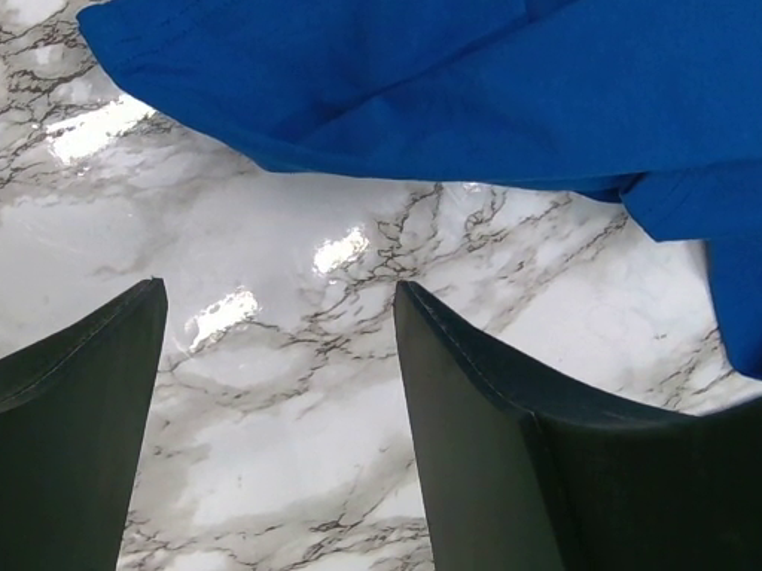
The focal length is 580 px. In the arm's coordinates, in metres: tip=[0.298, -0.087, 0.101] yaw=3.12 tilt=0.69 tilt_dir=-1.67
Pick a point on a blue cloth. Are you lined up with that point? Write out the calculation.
Blue cloth: at (500, 21)
Where the gripper would land, going straight down: (275, 227)
Error right in the picture ~ 0.080 m
Error up in the picture ~ 0.077 m
Picture right, in the arm's axes = (cos(yaw), sin(yaw)) = (cos(3.12), sin(3.12)) = (-1.000, 0.022)
Picture up, in the arm's axes = (-sin(yaw), cos(yaw)) = (-0.022, -1.000)
Move = error right * picture right + error up * picture up = 0.080 * (-1.000, 0.022) + 0.077 * (-0.022, -1.000) = (-0.082, -0.075) m
Goal = tip + move = (0.298, -0.087) + (-0.082, -0.075) = (0.216, -0.162) m
Length of the move = sqrt((-0.082)**2 + (-0.075)**2) = 0.111 m
Lined up (within 0.02 m)? 0.111 >= 0.02, so no
